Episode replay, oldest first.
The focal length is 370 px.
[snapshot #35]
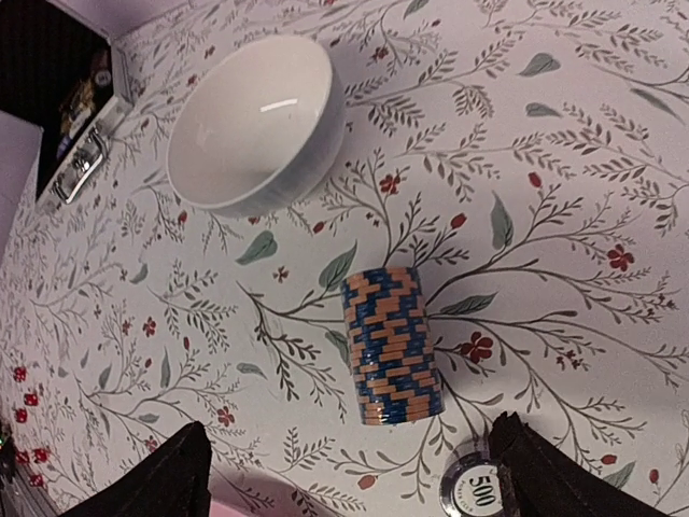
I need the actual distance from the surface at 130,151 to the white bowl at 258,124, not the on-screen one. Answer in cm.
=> 20.9 cm.
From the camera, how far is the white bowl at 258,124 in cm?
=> 24.1 cm.
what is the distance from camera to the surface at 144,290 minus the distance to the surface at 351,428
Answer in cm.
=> 9.2 cm.
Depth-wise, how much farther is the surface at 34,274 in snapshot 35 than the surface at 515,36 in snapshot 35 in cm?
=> 18.9 cm.
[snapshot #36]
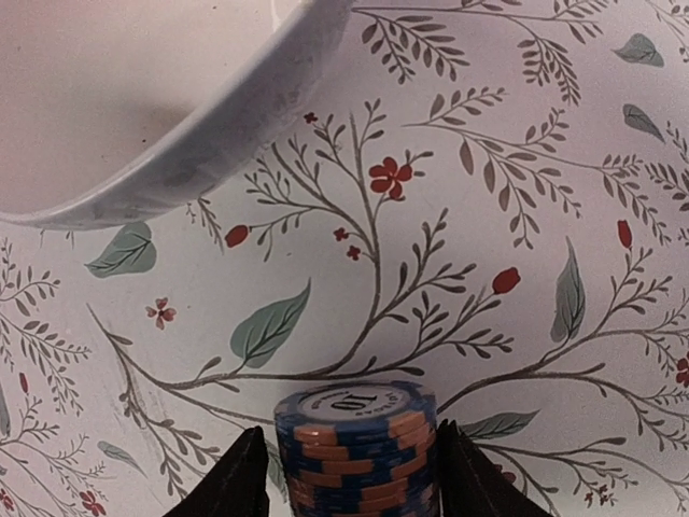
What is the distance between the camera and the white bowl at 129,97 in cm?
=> 10.5 cm.
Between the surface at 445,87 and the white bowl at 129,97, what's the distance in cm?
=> 10.9 cm.
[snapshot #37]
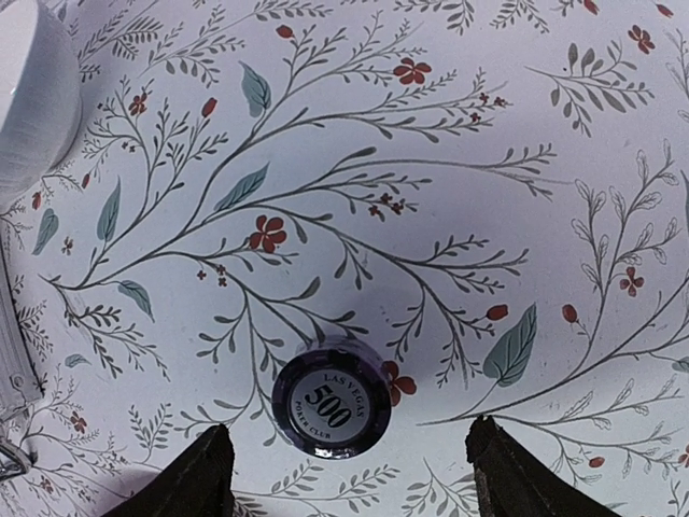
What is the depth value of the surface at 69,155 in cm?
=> 16.7 cm.
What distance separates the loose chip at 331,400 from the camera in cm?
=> 11.2 cm.
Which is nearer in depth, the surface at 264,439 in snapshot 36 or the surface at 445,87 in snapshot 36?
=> The surface at 264,439 in snapshot 36.
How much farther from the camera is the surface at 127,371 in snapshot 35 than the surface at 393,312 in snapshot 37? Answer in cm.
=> 12.9 cm.
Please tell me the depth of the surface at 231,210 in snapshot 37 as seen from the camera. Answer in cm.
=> 14.8 cm.
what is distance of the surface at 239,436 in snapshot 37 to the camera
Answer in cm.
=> 14.2 cm.
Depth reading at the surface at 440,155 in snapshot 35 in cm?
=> 20.7 cm.
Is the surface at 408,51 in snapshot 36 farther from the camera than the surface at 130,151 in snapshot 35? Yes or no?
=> No.
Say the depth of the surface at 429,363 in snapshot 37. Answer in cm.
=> 13.2 cm.
